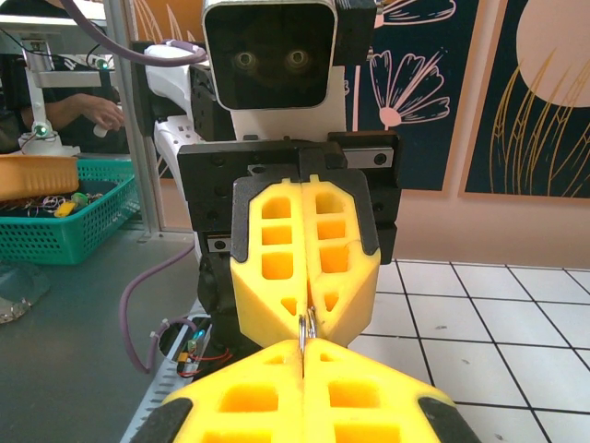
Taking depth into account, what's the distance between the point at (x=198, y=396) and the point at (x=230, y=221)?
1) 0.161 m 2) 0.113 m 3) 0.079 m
2) 0.113 m
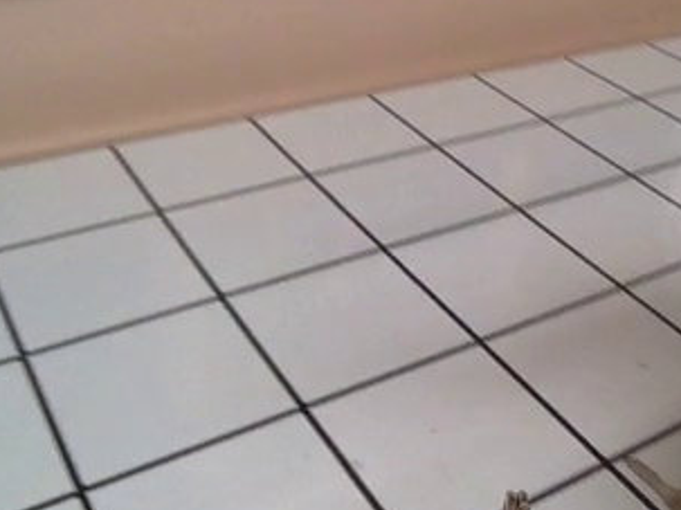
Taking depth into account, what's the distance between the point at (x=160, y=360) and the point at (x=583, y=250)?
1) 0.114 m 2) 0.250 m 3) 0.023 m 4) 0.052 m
2) 0.250 m
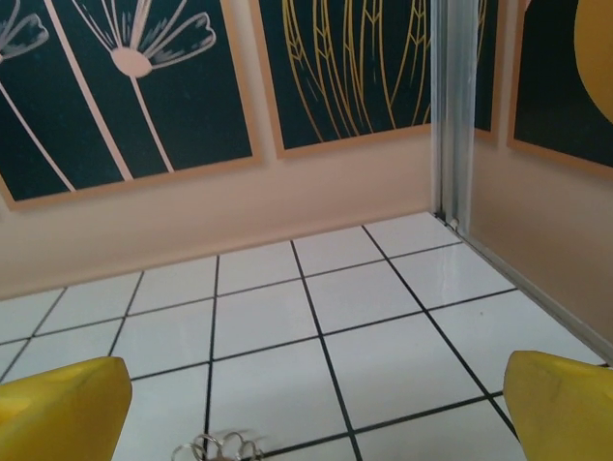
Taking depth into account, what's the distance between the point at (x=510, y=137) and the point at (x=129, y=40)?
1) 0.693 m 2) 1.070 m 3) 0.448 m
3) 0.448 m
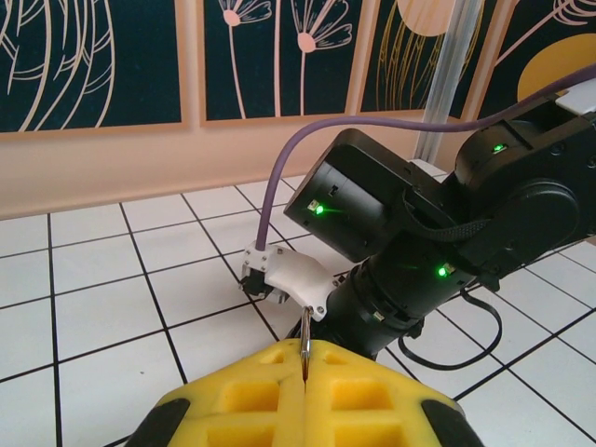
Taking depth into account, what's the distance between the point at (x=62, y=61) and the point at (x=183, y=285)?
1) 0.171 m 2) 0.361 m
2) 0.361 m
